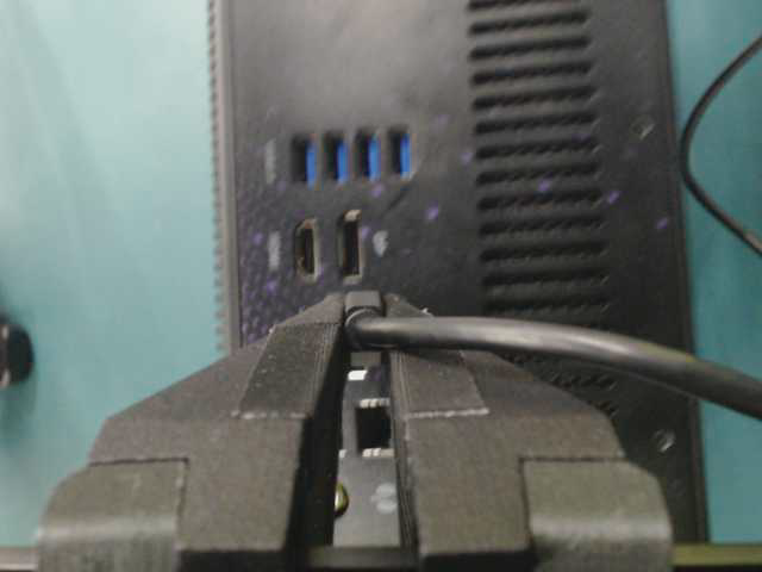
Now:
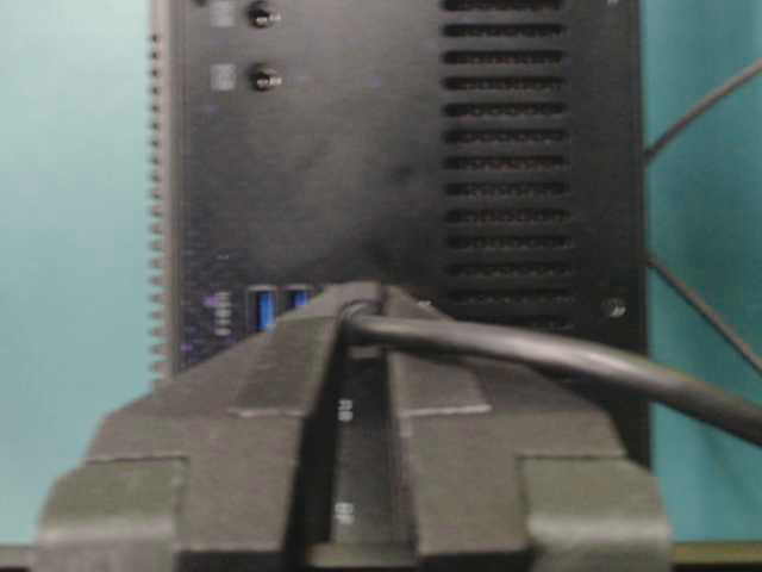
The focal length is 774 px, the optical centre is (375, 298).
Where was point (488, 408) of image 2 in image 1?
on the gripper
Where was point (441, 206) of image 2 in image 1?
[464, 71]
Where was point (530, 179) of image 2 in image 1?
[547, 40]
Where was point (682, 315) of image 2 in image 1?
out of view
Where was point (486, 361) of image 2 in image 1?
on the gripper
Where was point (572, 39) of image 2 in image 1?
out of view
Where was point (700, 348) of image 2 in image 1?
out of view
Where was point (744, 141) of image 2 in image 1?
out of view
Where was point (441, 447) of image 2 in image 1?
on the gripper
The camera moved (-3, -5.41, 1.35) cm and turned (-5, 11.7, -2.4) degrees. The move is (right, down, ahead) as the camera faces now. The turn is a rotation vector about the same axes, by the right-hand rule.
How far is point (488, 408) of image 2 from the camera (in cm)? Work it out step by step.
Same point in image 1: it moves with the camera, so can't triangulate
Estimated depth: about 9.1 cm
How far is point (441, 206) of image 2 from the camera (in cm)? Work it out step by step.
Same point in image 1: (464, 71)
Lens distortion: small
Without the rotation = (464, 71) rotated by (5, -11.7, 2.4) degrees = (317, -3)
Parallax in y = -3 - 206 = -209 px
Pixels from centre = -3 - 298 = -301 px
Depth = (focal length * move down - pixels from centre * move ahead) / parallax = (774 * (-5.41) - (-301) * 1.35) / (-209) = (-4187.34 - (-406.35)) / (-209) = -3780.99 / (-209) = 18.1 cm
